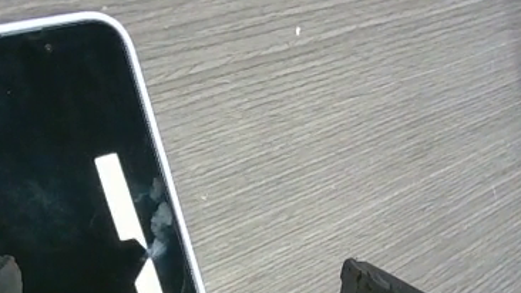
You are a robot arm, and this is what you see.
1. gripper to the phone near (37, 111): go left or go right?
left
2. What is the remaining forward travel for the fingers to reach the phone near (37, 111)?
6.0cm
